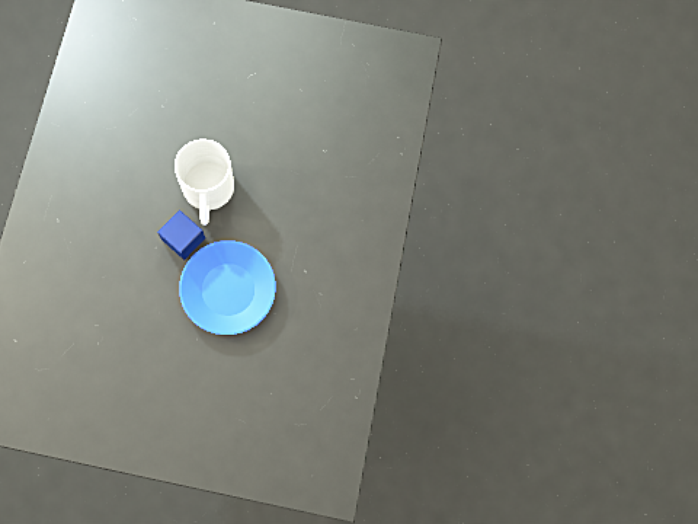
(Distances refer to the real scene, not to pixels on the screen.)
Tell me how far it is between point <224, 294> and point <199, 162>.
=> 215 mm
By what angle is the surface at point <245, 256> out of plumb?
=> 58 deg
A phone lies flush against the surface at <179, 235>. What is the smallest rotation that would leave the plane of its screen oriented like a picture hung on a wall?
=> 90 deg
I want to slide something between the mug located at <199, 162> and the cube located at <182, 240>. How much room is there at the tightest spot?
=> 7 mm
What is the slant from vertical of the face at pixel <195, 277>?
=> 58 deg
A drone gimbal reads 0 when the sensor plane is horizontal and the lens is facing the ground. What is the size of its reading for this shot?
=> 14 deg
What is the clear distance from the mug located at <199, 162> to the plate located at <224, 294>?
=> 30 mm
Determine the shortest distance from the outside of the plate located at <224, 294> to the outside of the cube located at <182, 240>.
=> 10 mm
